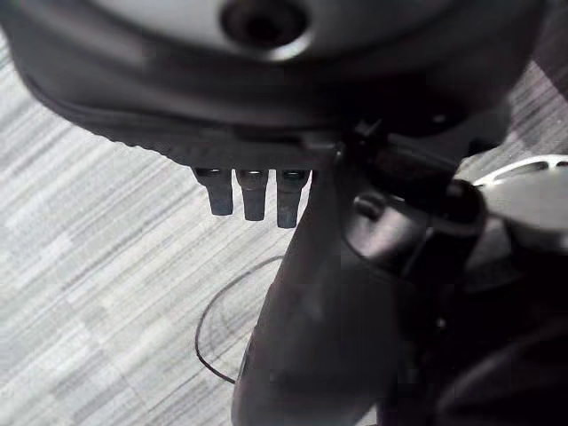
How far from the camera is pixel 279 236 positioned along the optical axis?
63.4cm

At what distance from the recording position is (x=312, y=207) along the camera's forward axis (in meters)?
0.081

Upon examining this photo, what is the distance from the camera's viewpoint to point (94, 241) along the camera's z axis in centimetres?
63.0

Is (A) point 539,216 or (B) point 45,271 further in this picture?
(B) point 45,271

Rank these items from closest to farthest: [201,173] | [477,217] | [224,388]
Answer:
[477,217] < [201,173] < [224,388]

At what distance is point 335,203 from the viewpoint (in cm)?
7.0

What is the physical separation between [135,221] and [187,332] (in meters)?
0.288

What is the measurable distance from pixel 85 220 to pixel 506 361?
77.5 cm

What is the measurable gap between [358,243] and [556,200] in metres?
0.076

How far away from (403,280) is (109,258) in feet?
2.357

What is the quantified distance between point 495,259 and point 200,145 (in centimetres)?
9.1

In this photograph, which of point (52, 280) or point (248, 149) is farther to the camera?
point (52, 280)

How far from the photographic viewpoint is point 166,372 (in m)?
0.607

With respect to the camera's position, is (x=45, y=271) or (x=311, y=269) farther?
(x=45, y=271)

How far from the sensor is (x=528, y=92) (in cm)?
67.5

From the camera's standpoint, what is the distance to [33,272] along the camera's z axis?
62.3 centimetres

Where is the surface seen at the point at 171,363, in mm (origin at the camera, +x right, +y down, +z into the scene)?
(-259, 322, 609)

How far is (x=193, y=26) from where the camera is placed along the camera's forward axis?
0.042 m

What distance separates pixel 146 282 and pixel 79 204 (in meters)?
0.247

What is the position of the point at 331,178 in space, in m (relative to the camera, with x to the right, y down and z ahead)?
(0.012, -0.011, 0.071)

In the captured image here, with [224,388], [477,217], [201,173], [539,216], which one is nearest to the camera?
[477,217]

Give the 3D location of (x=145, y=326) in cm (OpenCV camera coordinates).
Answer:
(-32.4, 24.0, 61.7)

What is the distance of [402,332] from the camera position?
8.2cm
